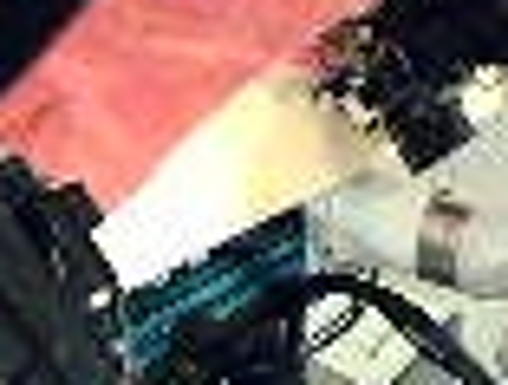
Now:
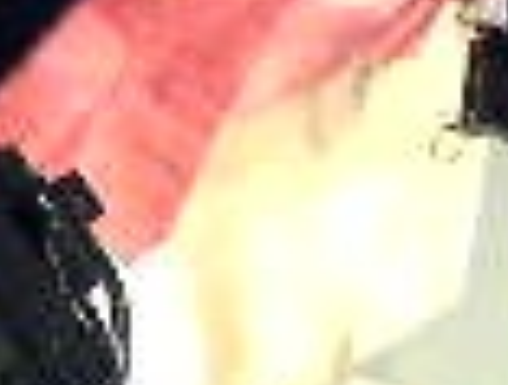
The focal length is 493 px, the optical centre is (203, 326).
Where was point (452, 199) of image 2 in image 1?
out of view
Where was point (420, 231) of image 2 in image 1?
out of view
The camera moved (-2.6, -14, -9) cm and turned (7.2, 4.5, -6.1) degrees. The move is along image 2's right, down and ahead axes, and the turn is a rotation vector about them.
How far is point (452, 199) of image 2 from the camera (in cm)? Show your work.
In image 1: out of view, so can't triangulate
Depth ≈ 63.5 cm
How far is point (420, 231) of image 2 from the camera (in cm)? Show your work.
In image 1: out of view, so can't triangulate
Depth ≈ 59.9 cm
